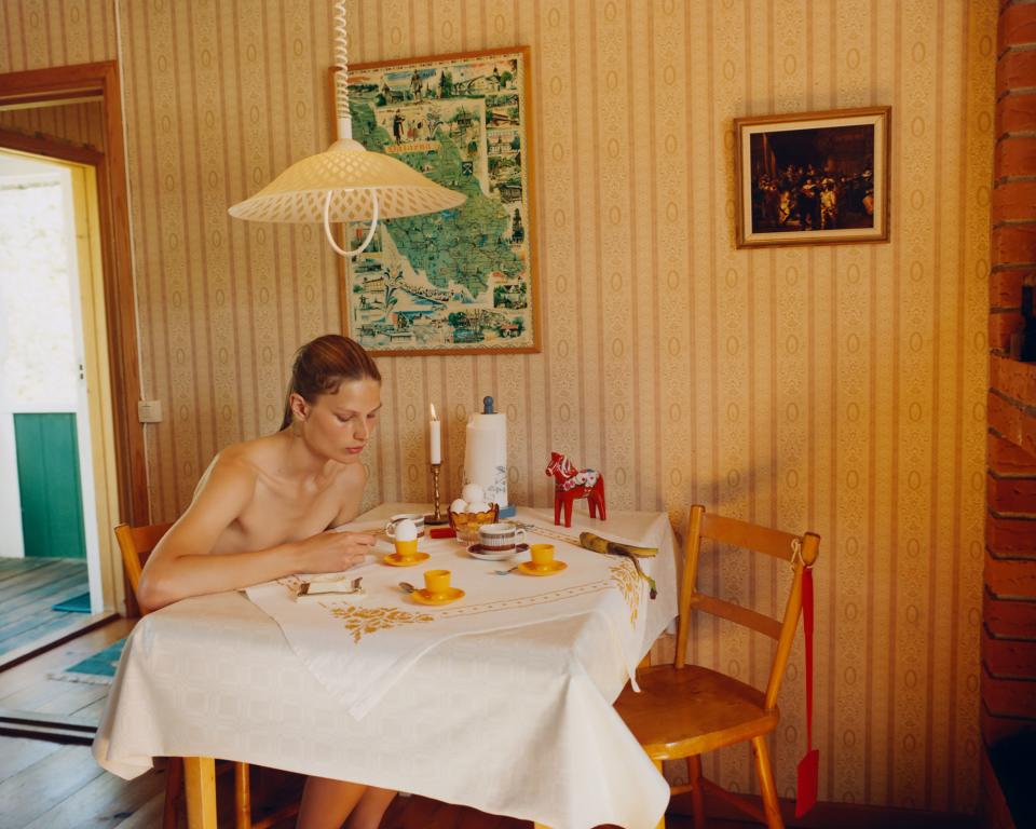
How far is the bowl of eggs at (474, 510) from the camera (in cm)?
210.4
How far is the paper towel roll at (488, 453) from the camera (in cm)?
233.8
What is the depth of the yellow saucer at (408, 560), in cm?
192.3
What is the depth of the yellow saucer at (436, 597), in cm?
164.6
